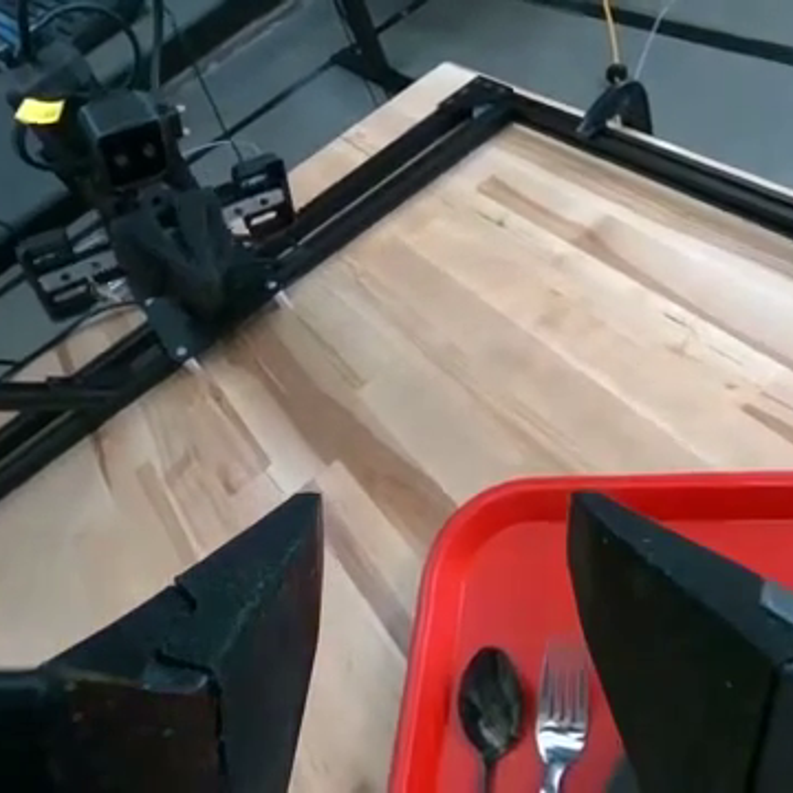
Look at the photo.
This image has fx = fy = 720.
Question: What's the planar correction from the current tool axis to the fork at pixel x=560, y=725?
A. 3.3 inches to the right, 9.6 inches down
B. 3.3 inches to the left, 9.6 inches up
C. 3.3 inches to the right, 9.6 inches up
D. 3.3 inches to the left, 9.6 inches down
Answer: A

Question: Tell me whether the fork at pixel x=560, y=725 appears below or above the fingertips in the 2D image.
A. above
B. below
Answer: B

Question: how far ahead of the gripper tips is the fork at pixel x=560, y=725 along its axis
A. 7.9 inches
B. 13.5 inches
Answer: A

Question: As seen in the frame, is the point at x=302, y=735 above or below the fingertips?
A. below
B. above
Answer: A

